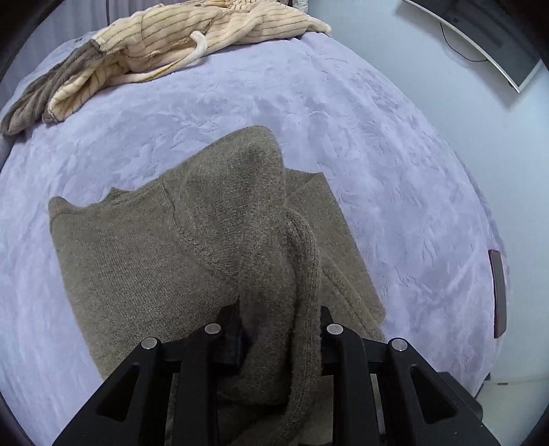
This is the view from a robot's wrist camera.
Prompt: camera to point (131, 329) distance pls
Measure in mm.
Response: 98mm

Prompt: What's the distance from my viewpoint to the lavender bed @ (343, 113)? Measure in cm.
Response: 25.7cm

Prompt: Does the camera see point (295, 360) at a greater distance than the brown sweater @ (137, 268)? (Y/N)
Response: N

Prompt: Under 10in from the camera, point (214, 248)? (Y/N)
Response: Y

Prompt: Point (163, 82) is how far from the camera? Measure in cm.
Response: 23.8cm

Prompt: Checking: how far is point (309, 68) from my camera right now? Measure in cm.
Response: 29.5cm

